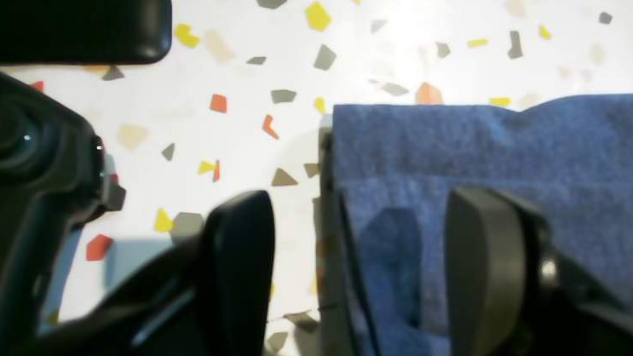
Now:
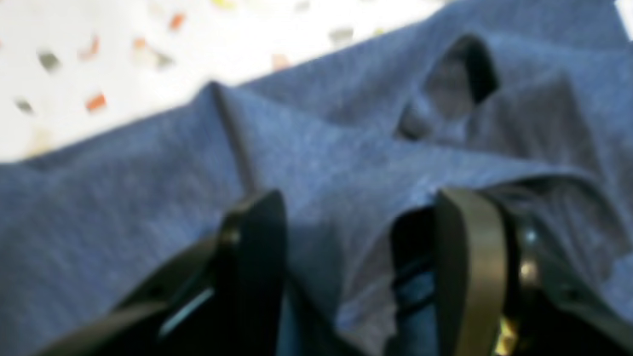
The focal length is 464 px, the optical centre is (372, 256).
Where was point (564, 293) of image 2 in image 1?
on the gripper
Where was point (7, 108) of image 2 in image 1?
out of view
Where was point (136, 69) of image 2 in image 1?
out of view
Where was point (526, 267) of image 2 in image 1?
on the gripper
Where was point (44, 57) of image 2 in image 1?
out of view
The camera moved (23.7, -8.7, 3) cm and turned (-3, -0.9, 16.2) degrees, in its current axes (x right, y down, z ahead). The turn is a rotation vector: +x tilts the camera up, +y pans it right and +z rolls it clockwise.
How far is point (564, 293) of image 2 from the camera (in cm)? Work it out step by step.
In image 1: it moves with the camera, so can't triangulate
Depth: about 8.1 cm
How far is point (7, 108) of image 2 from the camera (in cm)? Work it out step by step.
In image 1: out of view, so can't triangulate
Depth: about 16.9 cm
